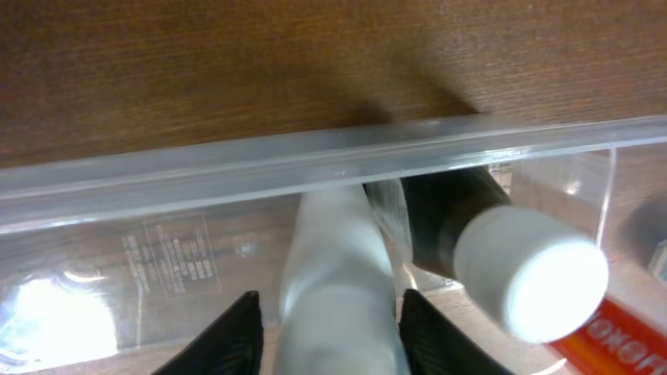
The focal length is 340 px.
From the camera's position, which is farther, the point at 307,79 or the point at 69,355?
the point at 69,355

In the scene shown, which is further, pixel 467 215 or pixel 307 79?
pixel 307 79

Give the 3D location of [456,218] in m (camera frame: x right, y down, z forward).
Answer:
(0.036, 0.009, 0.099)

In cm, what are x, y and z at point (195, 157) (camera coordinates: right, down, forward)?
(-6.8, -1.5, 16.3)

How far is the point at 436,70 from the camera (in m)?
0.176

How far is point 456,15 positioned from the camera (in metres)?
0.169

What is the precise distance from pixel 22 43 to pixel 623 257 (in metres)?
0.372

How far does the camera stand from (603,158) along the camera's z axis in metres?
0.212

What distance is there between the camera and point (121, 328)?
0.622 ft

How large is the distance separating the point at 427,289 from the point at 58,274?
0.689 ft

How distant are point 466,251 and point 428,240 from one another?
2.3cm

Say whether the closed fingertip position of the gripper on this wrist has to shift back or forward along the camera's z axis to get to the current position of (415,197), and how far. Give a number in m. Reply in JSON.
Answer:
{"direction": "forward", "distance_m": 0.024}

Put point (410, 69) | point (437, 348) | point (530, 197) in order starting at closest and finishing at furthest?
point (437, 348)
point (410, 69)
point (530, 197)

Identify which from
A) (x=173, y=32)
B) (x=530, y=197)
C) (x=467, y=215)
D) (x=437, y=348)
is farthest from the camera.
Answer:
(x=530, y=197)

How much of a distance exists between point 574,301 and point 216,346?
8.2 cm

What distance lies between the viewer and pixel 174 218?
0.175 meters

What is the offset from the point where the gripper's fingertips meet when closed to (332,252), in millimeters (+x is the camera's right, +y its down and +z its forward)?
(0, -16, 0)

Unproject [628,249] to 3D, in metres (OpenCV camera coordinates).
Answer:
(0.211, 0.044, 0.240)

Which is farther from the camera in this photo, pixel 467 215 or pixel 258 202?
pixel 258 202

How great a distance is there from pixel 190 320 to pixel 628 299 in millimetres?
315

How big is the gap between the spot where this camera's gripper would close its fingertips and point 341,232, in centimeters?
2.2

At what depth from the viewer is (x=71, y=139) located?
6.14 inches

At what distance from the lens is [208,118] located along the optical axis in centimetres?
16.3

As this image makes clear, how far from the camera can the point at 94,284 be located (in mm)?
179

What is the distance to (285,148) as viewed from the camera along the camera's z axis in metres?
0.166

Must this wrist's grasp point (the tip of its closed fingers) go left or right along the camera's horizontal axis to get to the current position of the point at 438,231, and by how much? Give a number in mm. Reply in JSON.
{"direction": "right", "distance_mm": 33}

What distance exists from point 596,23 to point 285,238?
0.683 ft
